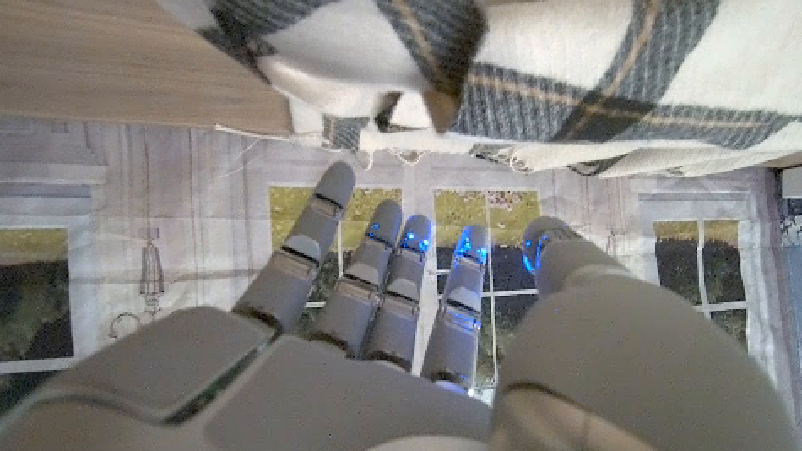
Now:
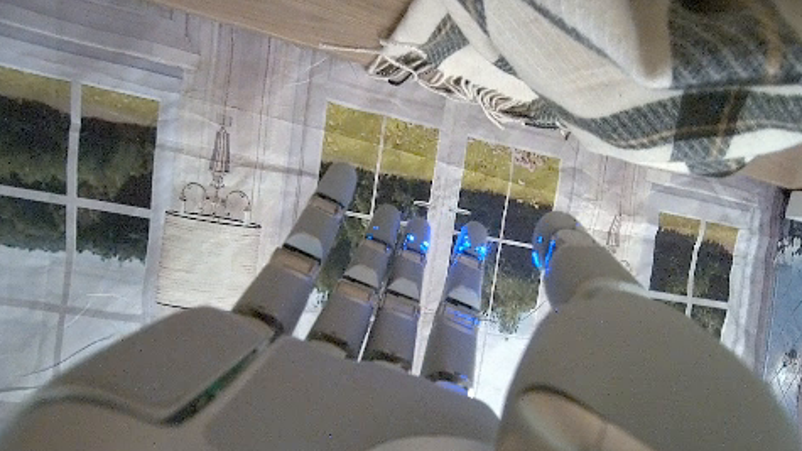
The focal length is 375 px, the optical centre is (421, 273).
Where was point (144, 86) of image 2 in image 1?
[44, 216]
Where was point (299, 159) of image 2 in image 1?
[247, 258]
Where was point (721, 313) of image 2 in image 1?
[742, 313]
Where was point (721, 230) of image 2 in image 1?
[721, 226]
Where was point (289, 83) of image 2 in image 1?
[220, 175]
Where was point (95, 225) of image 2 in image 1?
[5, 392]
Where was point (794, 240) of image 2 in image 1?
[795, 218]
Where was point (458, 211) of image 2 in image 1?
[439, 273]
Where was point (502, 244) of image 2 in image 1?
[494, 296]
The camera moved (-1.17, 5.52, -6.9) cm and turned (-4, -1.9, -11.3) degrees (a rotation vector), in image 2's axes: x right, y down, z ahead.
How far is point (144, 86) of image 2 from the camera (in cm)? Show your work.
In image 1: (44, 216)
Lens distortion: small, but non-square pixels can throw off triangulation
Depth by eye ≈ 44.5 cm
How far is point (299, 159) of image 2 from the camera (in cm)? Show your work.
In image 1: (247, 258)
Lens distortion: small, but non-square pixels can throw off triangulation
Depth by eye ≈ 48.9 cm
